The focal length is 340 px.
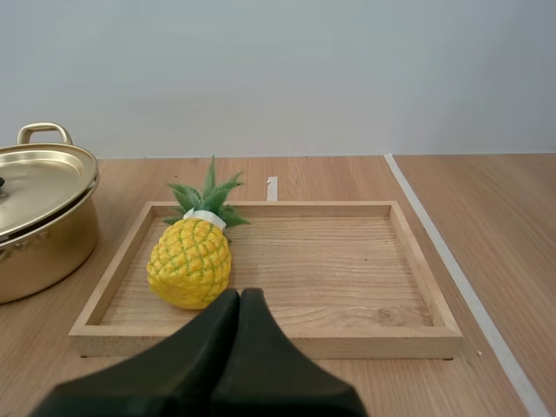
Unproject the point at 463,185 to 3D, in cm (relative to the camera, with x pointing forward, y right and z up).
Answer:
(41.4, 22.7, 3.3)

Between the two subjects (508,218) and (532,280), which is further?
(508,218)

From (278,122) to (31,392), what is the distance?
0.375 meters

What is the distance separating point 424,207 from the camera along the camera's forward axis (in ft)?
1.239

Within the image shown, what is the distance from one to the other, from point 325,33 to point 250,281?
11.82 inches

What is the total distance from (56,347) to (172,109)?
1.025 feet

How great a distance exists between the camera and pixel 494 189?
40.5cm

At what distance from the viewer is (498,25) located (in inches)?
15.31

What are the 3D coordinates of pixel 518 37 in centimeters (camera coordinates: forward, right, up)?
(39.7, 28.3, 20.7)

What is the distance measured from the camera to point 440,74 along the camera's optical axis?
421 millimetres

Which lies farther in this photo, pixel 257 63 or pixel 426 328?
pixel 257 63

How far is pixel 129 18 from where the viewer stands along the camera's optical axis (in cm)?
38.3

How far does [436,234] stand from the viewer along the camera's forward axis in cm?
33.8

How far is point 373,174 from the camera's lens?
1.446 ft

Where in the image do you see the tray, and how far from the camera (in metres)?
[347, 261], 0.299 metres

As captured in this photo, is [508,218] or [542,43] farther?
[542,43]

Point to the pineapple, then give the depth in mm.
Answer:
(192, 261), 226 mm

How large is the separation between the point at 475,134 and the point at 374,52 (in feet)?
0.627

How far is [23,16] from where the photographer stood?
38.2 cm
